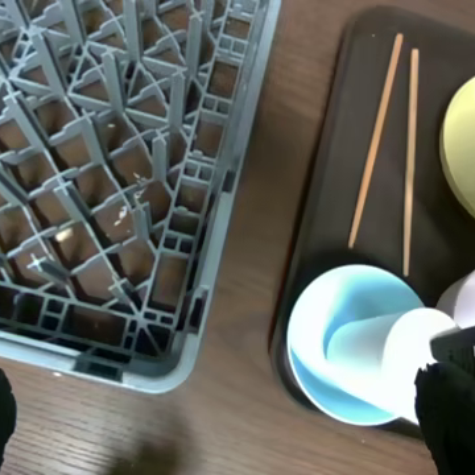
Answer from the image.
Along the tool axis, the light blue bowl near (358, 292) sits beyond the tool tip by 22 cm.
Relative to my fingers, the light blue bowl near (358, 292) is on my right.
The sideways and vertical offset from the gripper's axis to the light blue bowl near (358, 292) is 12 cm to the right and 12 cm down.
